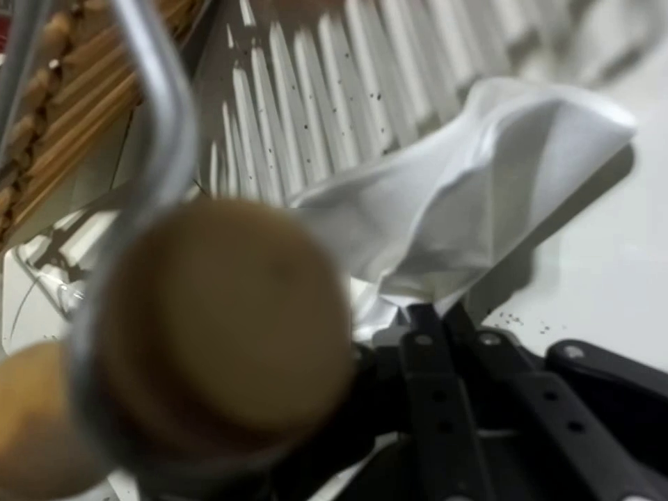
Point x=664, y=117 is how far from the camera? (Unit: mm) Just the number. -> 124
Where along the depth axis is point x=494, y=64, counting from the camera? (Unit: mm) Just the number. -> 144
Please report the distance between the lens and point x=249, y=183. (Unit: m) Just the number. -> 0.226
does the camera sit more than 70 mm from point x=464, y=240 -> Yes.
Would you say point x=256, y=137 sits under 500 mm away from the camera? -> Yes.
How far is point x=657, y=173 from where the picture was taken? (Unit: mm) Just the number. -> 128
